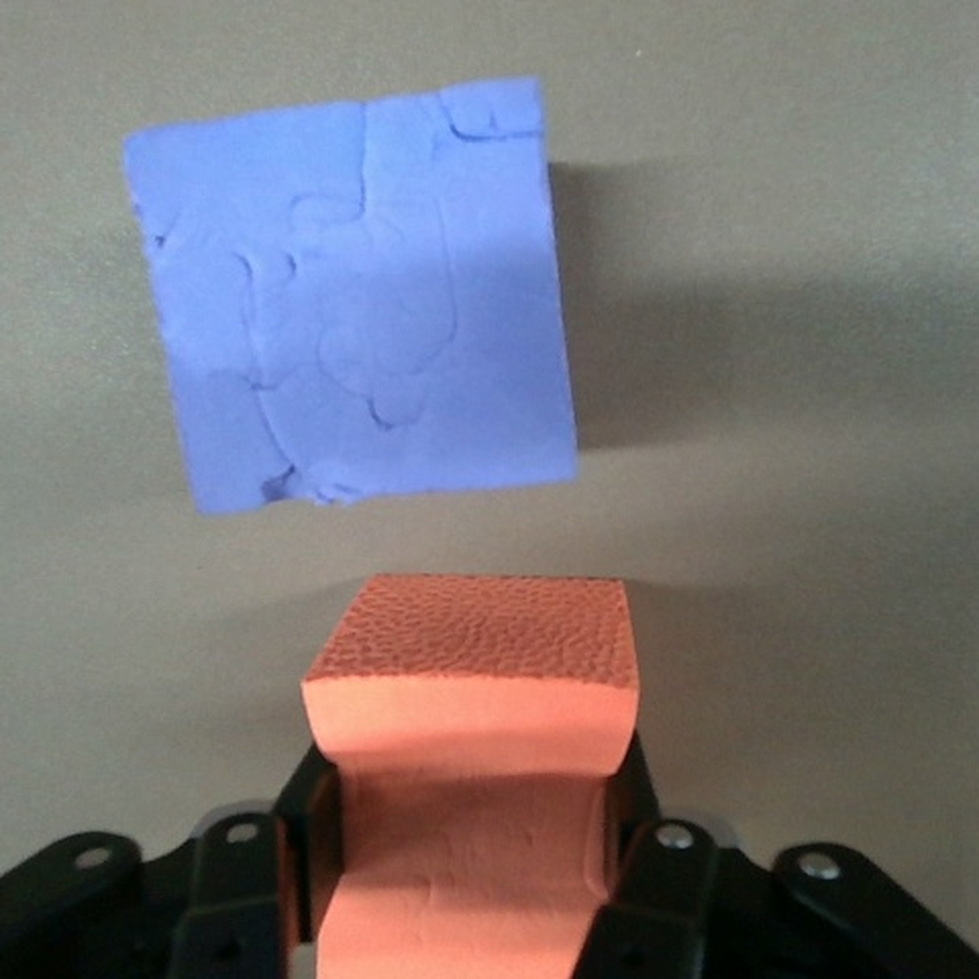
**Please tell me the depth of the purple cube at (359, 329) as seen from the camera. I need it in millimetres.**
114 mm.

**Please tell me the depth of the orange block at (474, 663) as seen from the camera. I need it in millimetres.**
144 mm.

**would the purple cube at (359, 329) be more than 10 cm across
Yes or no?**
No.

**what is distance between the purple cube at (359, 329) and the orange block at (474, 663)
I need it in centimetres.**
6.4 cm.

